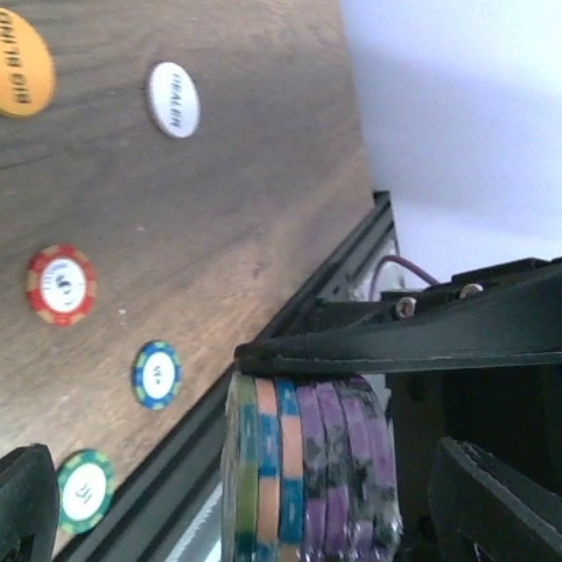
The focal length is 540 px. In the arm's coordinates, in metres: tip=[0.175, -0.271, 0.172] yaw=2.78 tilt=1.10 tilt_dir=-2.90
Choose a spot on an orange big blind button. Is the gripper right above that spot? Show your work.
Orange big blind button: pixel (4, 57)
Spot straight below the gripper: (244, 474)
Error right in the picture ~ 0.053 m (as if seen from straight overhead; perspective puts the point's pixel left of the landing spot)
Error up in the picture ~ 0.148 m
Picture right, in the arm's axes = (cos(yaw), sin(yaw)) = (cos(2.78), sin(2.78)) = (-0.935, 0.354)
Picture up, in the arm's axes = (-sin(yaw), cos(yaw)) = (-0.354, -0.935)
Move = error right * picture right + error up * picture up = 0.053 * (-0.935, 0.354) + 0.148 * (-0.354, -0.935) = (-0.102, -0.120) m
Goal = tip + move = (0.175, -0.271) + (-0.102, -0.120) = (0.073, -0.391) m
Distance to move = sqrt((-0.102)**2 + (-0.120)**2) = 0.157 m
Lined up (within 0.02 m)? 0.157 >= 0.02, so no
